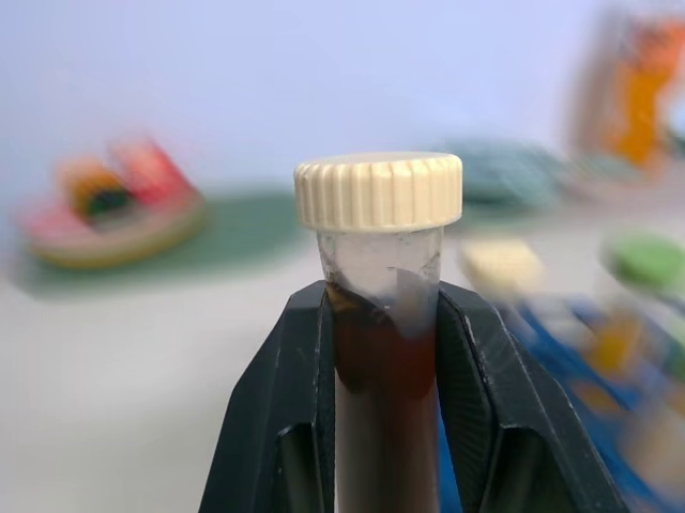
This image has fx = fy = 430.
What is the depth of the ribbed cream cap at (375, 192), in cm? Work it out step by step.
Physical span ≈ 3.0 cm
Edges: (296, 195), (462, 190)
Span in the image = sqrt((462 - 296)^2 + (195 - 190)^2) = 166 px
Depth = focal length * physical span / span in the image = 430 * 3.0 / 166 = 7.8 cm
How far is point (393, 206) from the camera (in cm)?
7.2
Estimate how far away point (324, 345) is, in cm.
7.5
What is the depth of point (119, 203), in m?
0.461
